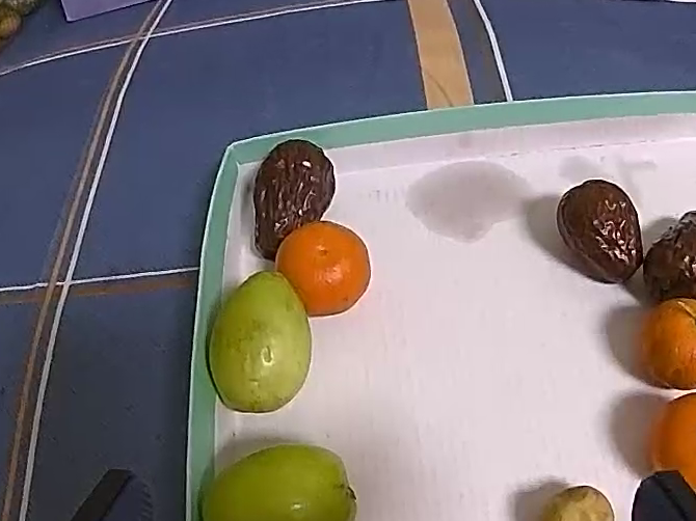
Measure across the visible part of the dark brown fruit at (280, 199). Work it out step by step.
Actual size ≈ 3.5 cm
Opposite edges: (253, 199), (330, 199)
Size in the image = 330 - 253 = 77 px
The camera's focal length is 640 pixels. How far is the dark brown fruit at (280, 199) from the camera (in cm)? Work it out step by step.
Depth = focal length · actual size / size in the image = 640 · 3.5 / 77 = 29.1 cm
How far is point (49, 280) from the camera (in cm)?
29.9
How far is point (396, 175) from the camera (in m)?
0.310
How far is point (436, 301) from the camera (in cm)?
26.7
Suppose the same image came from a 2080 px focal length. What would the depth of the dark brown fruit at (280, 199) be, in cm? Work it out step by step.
Depth = focal length · actual size / size in the image = 2080 · 3.5 / 77 = 94.5 cm
